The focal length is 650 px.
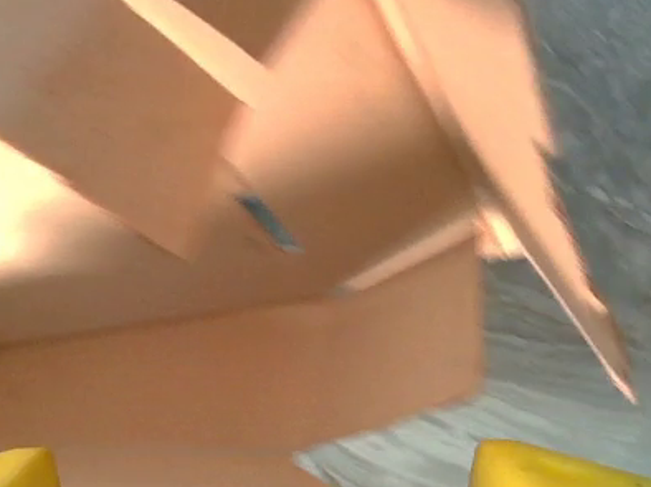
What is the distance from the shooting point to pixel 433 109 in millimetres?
112

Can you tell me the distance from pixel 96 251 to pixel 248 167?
55 millimetres

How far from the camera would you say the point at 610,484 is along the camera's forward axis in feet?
0.262

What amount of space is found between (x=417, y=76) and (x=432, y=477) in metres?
0.172

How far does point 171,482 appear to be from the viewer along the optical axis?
0.490ft

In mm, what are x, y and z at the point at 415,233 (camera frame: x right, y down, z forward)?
(18, -2, 136)

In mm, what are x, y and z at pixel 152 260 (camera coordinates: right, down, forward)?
(-42, 4, 155)

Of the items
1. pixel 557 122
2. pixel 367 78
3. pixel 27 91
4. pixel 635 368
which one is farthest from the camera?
pixel 557 122

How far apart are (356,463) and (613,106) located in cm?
15.9

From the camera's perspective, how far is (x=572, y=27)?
23.5 cm

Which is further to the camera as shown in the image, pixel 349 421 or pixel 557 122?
pixel 557 122

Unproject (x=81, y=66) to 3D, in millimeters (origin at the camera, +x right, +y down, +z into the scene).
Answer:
(-33, -24, 84)

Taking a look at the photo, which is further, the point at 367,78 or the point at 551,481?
the point at 367,78

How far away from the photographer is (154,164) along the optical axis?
0.089 meters

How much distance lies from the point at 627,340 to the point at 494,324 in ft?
0.138

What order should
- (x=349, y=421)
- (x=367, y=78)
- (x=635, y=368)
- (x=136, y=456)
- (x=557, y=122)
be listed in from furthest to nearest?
(x=557, y=122) > (x=635, y=368) > (x=136, y=456) > (x=349, y=421) > (x=367, y=78)

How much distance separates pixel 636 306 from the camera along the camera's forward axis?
8.19 inches

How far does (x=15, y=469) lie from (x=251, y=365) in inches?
3.14

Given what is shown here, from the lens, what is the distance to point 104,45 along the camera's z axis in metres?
0.088

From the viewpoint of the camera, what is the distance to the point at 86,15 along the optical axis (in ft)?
0.287

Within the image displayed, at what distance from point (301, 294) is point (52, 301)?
7.6cm

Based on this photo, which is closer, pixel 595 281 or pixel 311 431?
pixel 311 431

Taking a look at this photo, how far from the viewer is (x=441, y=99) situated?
0.108 meters
